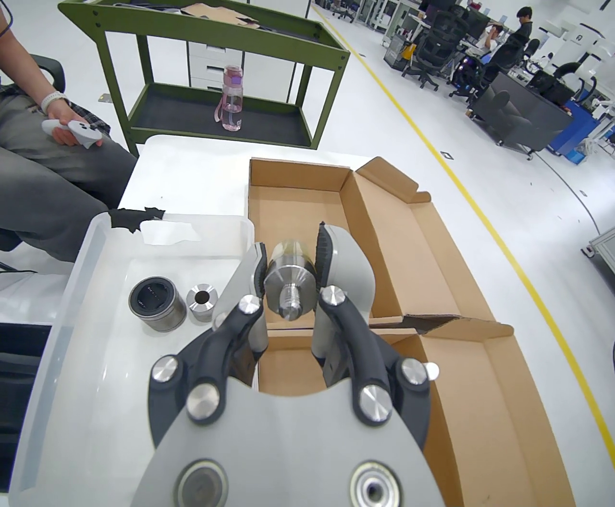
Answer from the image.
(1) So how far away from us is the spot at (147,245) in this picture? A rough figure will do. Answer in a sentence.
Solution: The spot at (147,245) sits 333 mm from the camera.
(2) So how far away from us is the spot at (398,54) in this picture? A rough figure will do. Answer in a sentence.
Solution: The spot at (398,54) sits 3227 mm from the camera.
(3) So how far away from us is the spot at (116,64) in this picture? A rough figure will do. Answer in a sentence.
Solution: The spot at (116,64) sits 1784 mm from the camera.
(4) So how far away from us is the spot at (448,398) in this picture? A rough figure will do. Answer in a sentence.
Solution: The spot at (448,398) sits 272 mm from the camera.
